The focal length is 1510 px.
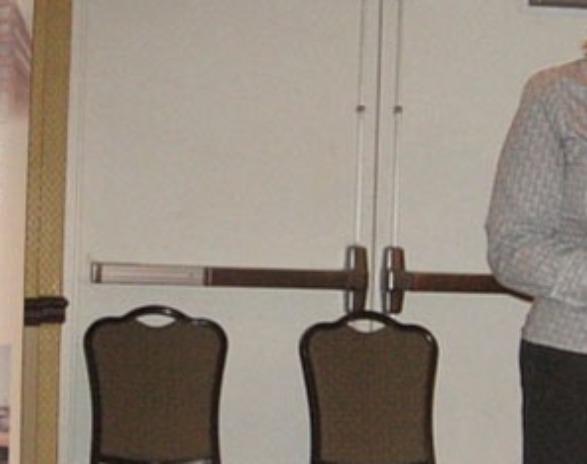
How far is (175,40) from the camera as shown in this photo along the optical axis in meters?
5.20

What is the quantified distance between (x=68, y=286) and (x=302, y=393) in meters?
0.88

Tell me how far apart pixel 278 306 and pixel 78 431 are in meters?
0.80

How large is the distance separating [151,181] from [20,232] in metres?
1.17

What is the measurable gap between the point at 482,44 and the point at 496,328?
3.34 feet

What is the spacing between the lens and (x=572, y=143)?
2.40 m

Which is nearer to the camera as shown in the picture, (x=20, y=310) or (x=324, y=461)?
(x=20, y=310)

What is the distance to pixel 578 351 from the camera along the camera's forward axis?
2328 mm

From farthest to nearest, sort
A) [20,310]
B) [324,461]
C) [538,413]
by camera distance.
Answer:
[324,461]
[20,310]
[538,413]

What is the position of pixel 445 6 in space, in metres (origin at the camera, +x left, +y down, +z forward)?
(-0.54, -0.80, 5.39)

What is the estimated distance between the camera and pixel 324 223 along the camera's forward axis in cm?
529

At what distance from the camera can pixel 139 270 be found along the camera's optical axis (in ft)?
16.8

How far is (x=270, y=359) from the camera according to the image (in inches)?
206

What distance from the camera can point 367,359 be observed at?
4961 millimetres

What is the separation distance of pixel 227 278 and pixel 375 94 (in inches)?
33.1

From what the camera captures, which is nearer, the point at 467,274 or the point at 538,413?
the point at 538,413

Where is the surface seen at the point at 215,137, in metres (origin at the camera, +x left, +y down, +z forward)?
(0.27, -0.32, 5.21)

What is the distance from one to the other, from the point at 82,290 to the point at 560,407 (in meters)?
3.02

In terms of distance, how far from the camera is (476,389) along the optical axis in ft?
17.7

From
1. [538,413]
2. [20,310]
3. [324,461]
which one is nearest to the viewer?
[538,413]

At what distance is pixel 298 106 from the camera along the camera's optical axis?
17.3 feet

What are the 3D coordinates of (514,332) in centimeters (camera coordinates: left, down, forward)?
(-79, 36, 541)
